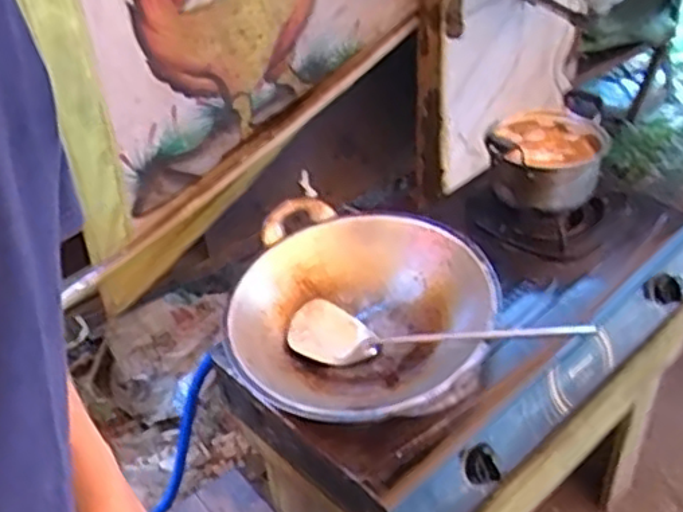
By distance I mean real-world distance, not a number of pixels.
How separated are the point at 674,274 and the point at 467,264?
363 mm

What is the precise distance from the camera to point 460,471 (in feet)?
2.991

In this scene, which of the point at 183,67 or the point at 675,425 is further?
the point at 675,425

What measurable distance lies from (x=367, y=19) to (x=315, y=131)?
1.051 ft

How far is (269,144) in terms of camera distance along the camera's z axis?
4.703 ft

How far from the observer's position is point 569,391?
997mm

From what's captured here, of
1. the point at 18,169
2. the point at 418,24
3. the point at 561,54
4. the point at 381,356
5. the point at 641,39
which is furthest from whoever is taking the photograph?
the point at 641,39

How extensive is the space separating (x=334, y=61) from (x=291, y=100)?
11.9cm

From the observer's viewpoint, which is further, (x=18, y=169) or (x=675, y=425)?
(x=675, y=425)

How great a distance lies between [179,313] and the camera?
5.507 ft

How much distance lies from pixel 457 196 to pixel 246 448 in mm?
725

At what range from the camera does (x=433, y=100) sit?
1.625m

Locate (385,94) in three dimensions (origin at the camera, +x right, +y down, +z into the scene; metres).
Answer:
(0.098, -0.362, 1.731)

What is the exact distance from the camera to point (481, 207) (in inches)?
47.39

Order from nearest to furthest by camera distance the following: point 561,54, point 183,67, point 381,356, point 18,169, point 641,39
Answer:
point 18,169 < point 381,356 < point 183,67 < point 561,54 < point 641,39

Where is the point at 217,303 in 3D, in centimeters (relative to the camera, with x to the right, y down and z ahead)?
(-27.4, 10.4, 170.0)

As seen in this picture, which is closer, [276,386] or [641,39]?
[276,386]

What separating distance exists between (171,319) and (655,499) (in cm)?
104.9

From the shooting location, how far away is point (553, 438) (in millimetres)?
994

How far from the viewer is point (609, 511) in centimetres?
147.2

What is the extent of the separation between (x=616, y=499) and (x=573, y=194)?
0.667 meters

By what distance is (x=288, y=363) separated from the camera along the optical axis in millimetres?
949

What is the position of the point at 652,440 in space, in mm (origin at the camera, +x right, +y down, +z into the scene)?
(634, 375, 1562)
